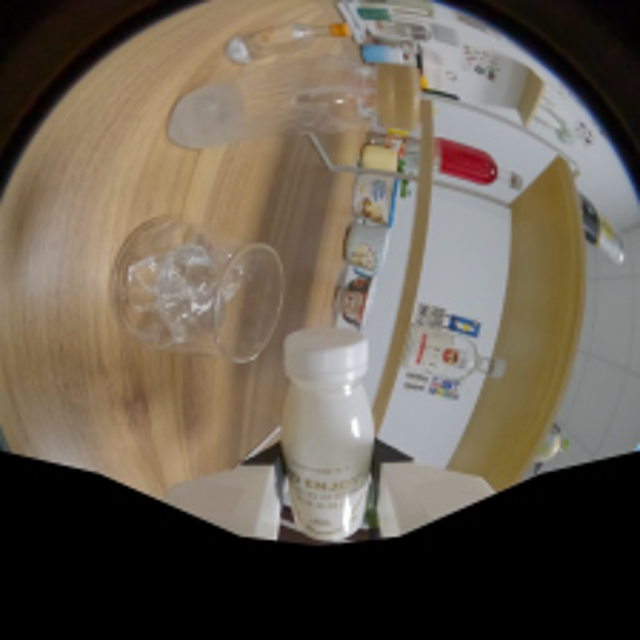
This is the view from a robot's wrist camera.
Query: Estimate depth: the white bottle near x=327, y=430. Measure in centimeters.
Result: about 9.4 centimeters
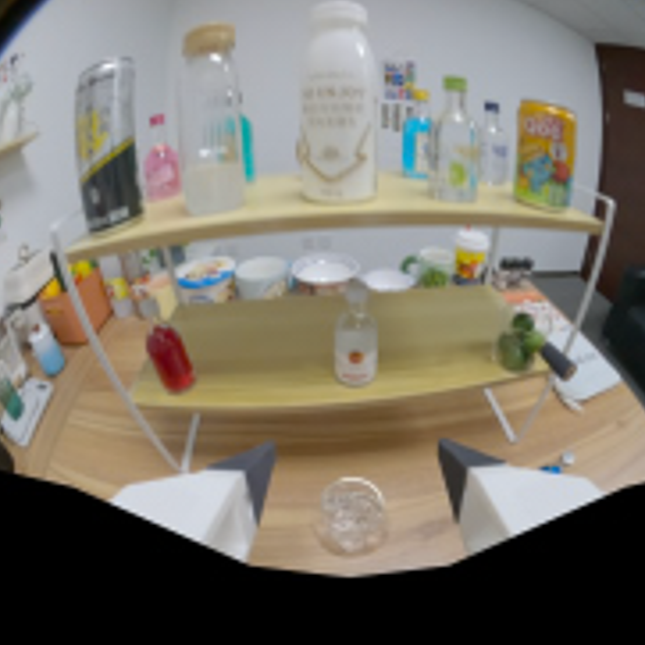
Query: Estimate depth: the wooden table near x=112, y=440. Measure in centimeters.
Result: about 40.5 centimeters
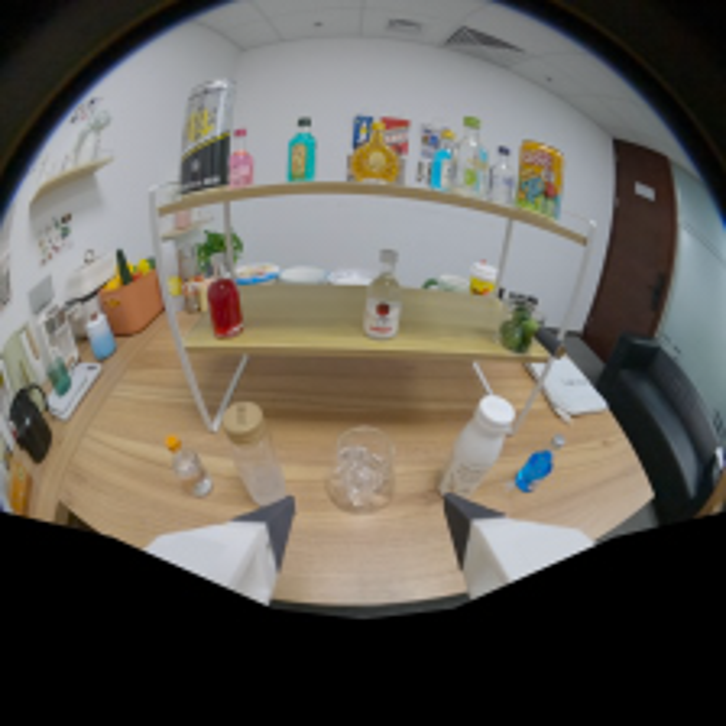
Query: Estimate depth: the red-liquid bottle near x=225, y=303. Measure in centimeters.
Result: about 28.3 centimeters
